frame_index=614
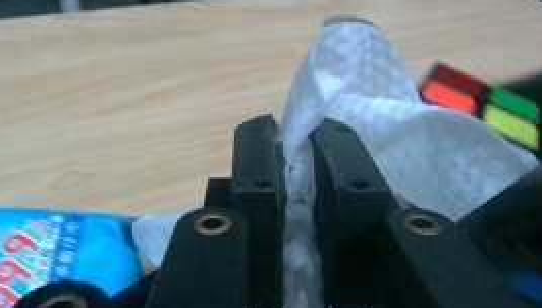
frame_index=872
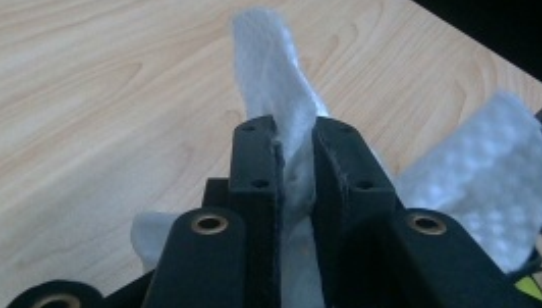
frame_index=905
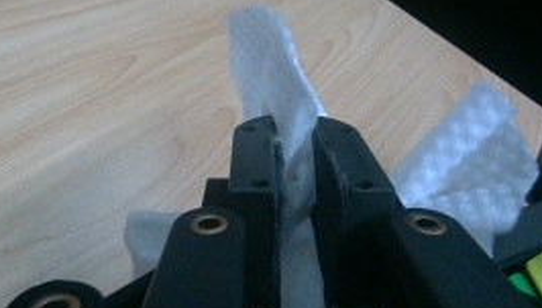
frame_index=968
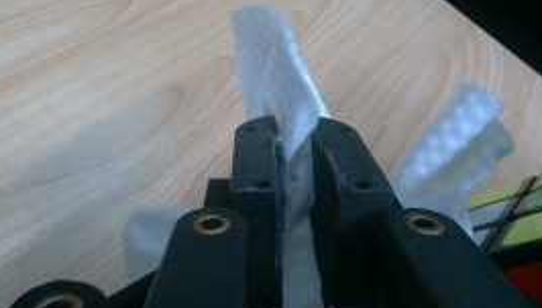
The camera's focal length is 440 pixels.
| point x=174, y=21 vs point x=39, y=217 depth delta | 92 mm |
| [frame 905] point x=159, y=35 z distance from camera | 281 mm |
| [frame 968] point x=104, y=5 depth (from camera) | 235 mm |
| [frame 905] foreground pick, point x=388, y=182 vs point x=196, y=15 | Point x=388, y=182 |
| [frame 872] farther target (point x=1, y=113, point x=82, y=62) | Point x=82, y=62 |
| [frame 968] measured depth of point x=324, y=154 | 91 mm |
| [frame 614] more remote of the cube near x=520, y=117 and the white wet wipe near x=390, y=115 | The cube |
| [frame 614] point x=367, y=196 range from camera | 73 mm |
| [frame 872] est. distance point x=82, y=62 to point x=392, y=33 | 259 mm |
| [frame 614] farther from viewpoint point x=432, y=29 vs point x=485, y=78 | Point x=432, y=29 |
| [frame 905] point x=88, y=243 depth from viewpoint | 179 mm |
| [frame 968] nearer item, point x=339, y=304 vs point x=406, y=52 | Point x=339, y=304 |
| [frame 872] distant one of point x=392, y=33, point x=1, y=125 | Point x=392, y=33 |
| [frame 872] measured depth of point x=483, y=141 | 88 mm |
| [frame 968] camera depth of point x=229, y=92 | 237 mm |
